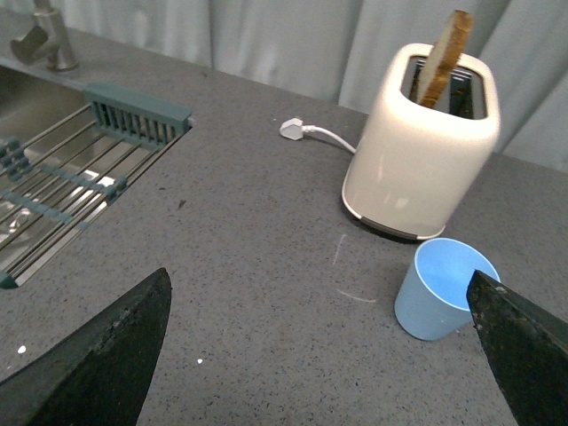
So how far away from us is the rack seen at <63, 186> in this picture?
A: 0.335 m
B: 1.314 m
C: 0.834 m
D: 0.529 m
D: 0.529 m
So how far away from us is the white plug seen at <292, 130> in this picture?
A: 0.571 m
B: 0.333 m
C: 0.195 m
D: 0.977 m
A: 0.571 m
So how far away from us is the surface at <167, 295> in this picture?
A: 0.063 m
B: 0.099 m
B: 0.099 m
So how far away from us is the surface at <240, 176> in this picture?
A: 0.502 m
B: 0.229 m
A: 0.502 m
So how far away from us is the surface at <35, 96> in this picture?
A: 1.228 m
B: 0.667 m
B: 0.667 m
